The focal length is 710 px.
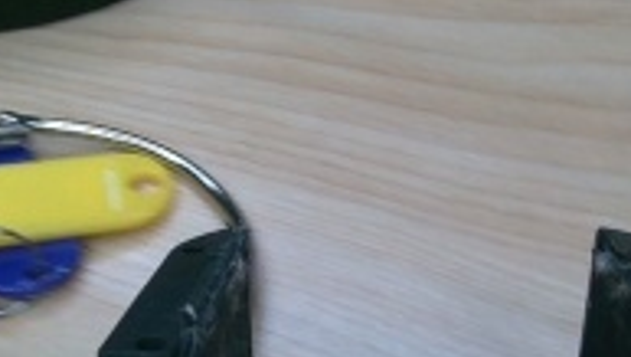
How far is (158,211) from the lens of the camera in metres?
0.152

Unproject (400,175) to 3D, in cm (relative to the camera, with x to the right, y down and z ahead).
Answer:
(1.9, -0.1, 16.1)

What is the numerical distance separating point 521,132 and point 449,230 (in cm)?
3.5

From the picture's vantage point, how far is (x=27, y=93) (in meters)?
0.181

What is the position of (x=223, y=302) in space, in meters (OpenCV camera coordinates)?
(-0.011, 0.015, 0.087)

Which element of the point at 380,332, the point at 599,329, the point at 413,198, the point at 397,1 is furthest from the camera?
the point at 397,1

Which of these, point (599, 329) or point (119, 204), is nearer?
point (599, 329)

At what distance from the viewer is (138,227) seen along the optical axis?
0.493 ft

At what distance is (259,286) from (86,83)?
0.246ft

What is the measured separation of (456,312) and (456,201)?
2.8cm

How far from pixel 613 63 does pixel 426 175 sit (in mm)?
63

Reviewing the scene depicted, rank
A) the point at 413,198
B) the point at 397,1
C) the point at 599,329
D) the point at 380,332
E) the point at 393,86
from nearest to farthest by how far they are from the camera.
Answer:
the point at 599,329 < the point at 380,332 < the point at 413,198 < the point at 393,86 < the point at 397,1

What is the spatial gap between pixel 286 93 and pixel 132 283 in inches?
2.43

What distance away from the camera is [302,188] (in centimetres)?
15.9

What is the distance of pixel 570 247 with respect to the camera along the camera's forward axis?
14.6cm

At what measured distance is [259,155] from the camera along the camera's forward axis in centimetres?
16.6

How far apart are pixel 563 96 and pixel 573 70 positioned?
11 millimetres

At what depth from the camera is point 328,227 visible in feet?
0.499

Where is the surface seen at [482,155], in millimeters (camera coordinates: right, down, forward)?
(39, -5, 163)

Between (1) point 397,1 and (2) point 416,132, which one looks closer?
(2) point 416,132

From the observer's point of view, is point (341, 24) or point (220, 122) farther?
point (341, 24)

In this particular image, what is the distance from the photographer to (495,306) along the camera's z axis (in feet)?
0.452

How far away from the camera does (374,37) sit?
19.1cm
